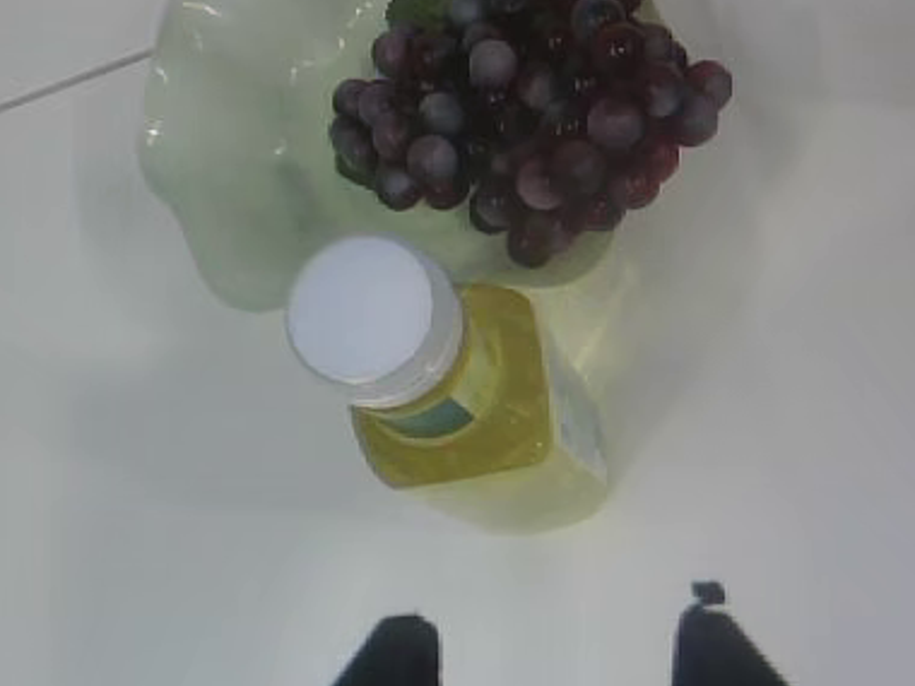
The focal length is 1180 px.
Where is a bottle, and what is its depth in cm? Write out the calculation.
Location: (473, 417)
Opposite edges: (362, 444), (538, 327)
Size in the image = sqrt((538 - 362)^2 + (444 - 327)^2) = 211 px
True size: about 6.2 cm
Distance from the camera = focal length * true size / size in the image = 1180 * 6.2 / 211 = 34.7 cm
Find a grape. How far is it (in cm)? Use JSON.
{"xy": [612, 116], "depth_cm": 39.5}
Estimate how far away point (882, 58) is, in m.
0.487
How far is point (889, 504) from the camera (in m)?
0.441
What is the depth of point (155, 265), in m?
0.538
